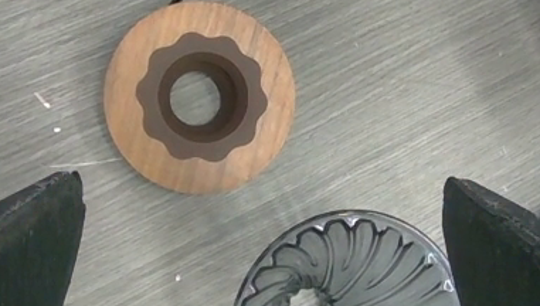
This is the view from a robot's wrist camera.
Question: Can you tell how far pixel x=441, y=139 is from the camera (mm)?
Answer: 374 millimetres

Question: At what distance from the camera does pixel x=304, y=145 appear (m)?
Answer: 0.355 metres

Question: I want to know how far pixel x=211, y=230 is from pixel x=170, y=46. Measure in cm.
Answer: 10.3 centimetres

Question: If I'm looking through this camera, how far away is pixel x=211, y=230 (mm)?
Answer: 340 millimetres

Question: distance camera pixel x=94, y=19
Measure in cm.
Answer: 33.6 centimetres

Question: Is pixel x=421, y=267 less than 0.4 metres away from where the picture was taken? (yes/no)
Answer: yes

